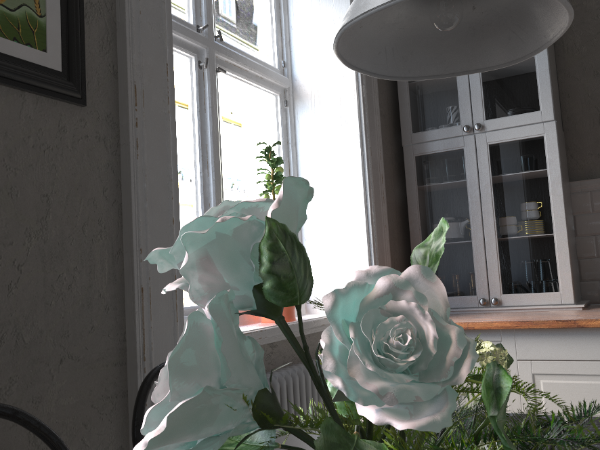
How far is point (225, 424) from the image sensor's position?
308mm

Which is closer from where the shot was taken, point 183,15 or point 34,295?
point 34,295

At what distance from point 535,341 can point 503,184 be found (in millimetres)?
885

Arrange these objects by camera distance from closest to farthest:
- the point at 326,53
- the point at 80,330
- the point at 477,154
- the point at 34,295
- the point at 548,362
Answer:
1. the point at 34,295
2. the point at 80,330
3. the point at 548,362
4. the point at 326,53
5. the point at 477,154

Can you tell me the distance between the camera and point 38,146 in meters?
1.38

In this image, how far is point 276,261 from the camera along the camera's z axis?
0.31 m

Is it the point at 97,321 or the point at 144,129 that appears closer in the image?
the point at 97,321

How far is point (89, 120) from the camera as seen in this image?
151 cm

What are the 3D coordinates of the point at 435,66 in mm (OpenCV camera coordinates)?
(261, -305, 1144)

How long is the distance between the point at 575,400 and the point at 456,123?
150cm

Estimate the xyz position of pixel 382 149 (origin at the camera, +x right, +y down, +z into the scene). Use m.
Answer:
(0.43, -0.39, 3.11)

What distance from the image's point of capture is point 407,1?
3.39 feet

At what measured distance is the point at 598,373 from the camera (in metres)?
2.36

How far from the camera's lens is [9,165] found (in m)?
1.31

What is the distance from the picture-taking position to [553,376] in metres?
2.45

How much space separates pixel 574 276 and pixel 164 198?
2.16 meters

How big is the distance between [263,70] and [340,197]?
73 centimetres

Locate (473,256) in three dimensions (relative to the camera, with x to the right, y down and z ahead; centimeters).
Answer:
(90, 16, 309)

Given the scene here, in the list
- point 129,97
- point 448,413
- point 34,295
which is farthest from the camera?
point 129,97

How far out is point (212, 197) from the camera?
2.51 m

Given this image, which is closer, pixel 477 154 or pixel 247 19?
pixel 477 154

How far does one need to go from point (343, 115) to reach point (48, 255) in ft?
6.29

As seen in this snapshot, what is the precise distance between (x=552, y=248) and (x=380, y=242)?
0.84 metres
